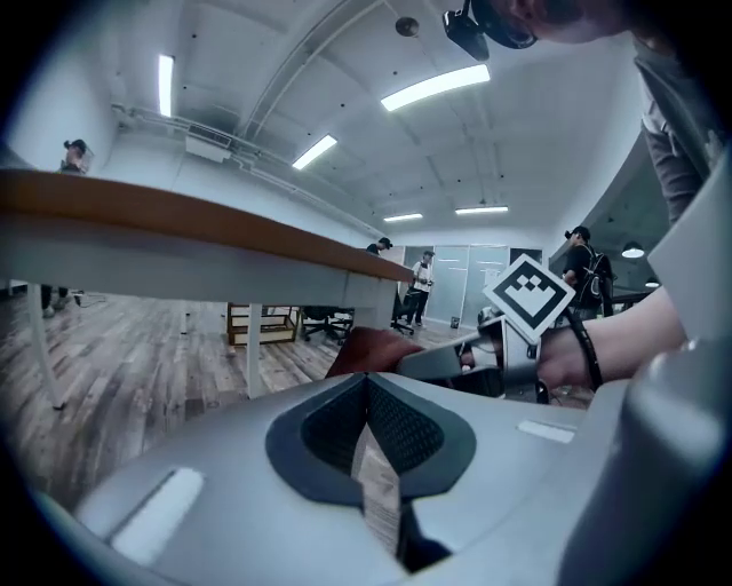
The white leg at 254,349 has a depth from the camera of 0.77 m.
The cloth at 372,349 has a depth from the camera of 0.21 m.
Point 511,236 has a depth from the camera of 3.70 m.
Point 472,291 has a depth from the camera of 4.31 m.
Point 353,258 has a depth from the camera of 0.19 m.
